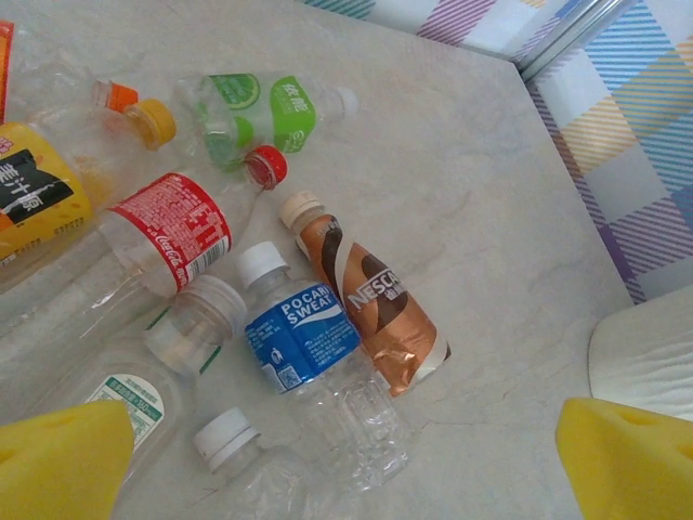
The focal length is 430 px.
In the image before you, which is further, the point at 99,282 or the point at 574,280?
the point at 574,280

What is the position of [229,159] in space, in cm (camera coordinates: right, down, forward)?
(-8.0, -7.3, 30.6)

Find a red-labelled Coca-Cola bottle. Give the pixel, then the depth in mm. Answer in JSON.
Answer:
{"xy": [174, 232], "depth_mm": 233}

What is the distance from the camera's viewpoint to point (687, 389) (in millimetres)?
365

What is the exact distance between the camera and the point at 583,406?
85 mm

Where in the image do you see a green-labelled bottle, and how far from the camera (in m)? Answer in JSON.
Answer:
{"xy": [265, 114], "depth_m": 0.306}

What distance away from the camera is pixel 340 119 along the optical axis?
0.375 metres

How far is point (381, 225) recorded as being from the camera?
1.296 feet

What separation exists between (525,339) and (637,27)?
1.646 ft

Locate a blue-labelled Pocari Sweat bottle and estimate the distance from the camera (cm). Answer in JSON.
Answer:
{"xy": [301, 339], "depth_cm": 24.5}

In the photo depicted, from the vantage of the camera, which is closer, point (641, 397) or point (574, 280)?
point (641, 397)

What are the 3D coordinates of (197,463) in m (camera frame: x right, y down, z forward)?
(-0.083, 0.118, 0.246)

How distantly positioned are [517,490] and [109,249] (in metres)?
0.354

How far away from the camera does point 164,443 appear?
0.202 m

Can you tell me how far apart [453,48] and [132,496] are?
2.089 ft

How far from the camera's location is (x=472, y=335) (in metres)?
0.395

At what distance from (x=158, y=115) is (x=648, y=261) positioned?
2.177ft

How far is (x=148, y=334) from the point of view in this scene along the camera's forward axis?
9.00 inches

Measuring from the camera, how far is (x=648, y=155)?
0.600 metres

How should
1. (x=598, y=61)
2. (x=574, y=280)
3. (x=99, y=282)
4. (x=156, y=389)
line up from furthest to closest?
(x=598, y=61) → (x=574, y=280) → (x=99, y=282) → (x=156, y=389)
